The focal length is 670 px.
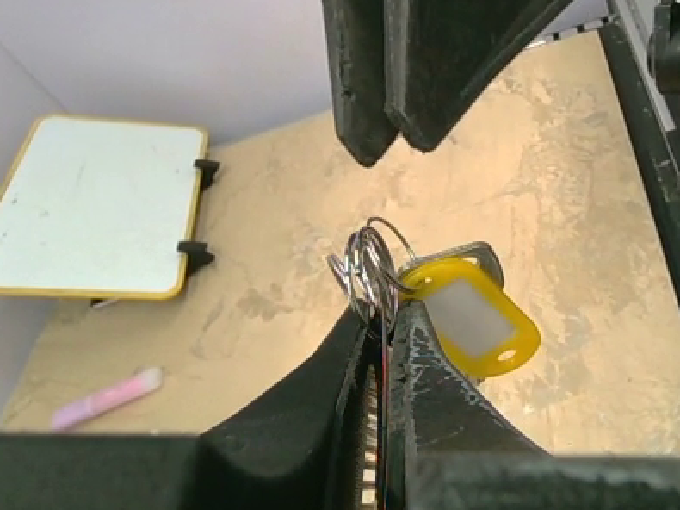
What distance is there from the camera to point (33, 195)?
79.5 centimetres

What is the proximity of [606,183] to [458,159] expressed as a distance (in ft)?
0.541

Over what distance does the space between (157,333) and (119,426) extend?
0.337 feet

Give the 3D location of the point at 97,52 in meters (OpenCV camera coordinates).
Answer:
(-0.312, -0.263, 0.892)

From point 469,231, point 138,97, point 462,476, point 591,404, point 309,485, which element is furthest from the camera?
point 138,97

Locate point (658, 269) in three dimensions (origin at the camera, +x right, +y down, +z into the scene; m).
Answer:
(0.252, 0.012, 0.505)

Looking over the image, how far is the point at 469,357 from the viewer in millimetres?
160

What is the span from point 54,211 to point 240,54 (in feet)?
0.964

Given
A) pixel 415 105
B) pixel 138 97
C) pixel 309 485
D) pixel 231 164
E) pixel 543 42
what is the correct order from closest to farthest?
pixel 309 485 → pixel 415 105 → pixel 543 42 → pixel 231 164 → pixel 138 97

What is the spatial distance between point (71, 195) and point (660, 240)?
0.635 metres

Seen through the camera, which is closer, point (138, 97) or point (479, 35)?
point (479, 35)

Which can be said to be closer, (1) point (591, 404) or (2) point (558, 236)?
(1) point (591, 404)

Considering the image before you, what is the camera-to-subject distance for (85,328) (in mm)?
812

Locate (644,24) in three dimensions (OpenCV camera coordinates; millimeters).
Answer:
(330, -249, 676)

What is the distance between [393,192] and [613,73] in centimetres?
26.4

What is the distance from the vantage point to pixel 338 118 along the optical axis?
0.160 meters

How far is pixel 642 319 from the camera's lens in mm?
487

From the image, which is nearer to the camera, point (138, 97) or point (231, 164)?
point (231, 164)

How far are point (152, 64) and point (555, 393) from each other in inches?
26.56

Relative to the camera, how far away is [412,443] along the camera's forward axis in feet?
0.255

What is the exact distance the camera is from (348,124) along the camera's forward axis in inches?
6.24

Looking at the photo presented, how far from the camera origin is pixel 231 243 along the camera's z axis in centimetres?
78.1

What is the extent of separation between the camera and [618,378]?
470 millimetres
